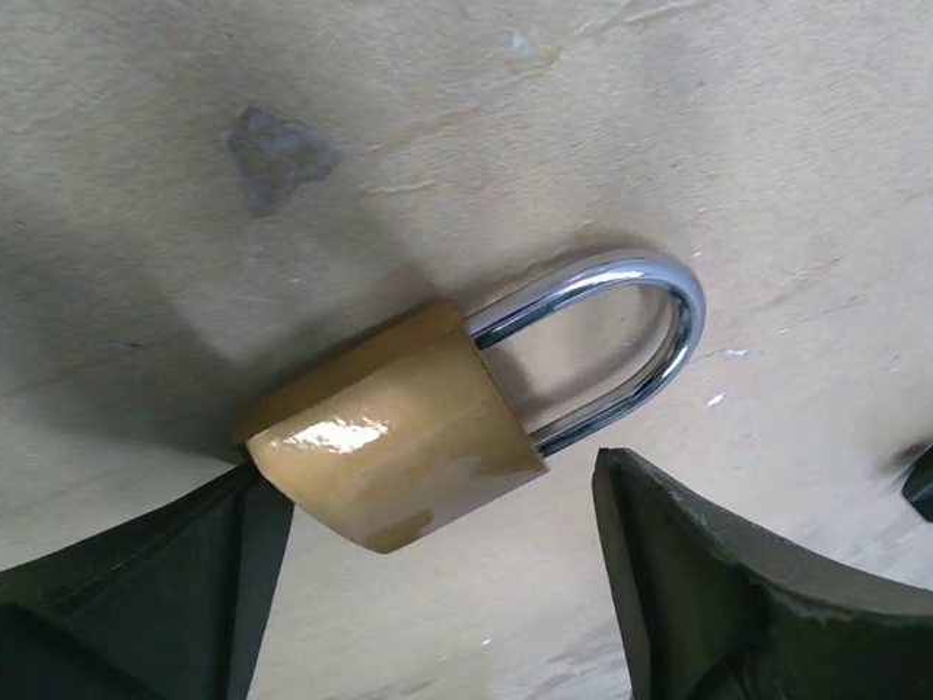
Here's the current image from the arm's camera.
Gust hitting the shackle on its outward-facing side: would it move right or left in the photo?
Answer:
Left
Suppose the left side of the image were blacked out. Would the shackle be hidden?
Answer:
No
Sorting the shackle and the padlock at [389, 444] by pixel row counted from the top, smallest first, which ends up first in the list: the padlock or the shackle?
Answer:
The shackle
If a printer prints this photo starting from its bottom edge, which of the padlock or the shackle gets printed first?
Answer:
The padlock
